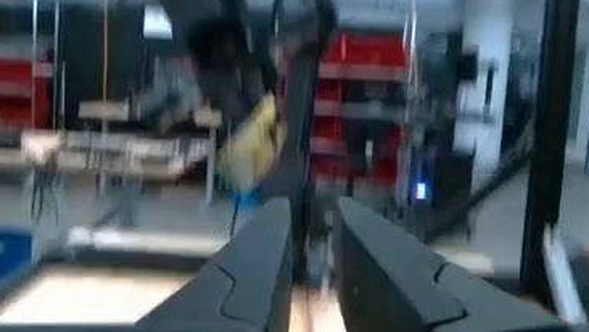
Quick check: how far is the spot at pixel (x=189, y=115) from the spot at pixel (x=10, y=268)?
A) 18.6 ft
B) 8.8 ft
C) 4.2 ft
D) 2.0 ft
B)

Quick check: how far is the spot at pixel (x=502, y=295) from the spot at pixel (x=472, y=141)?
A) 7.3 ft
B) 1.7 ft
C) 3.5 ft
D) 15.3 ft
D)

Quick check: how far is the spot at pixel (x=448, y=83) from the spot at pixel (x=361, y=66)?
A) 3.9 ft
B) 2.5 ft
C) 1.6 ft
B)

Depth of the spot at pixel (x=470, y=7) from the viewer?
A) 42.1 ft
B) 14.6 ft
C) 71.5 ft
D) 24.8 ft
B)

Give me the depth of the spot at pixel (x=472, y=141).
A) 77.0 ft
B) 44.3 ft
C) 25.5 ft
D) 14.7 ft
D)

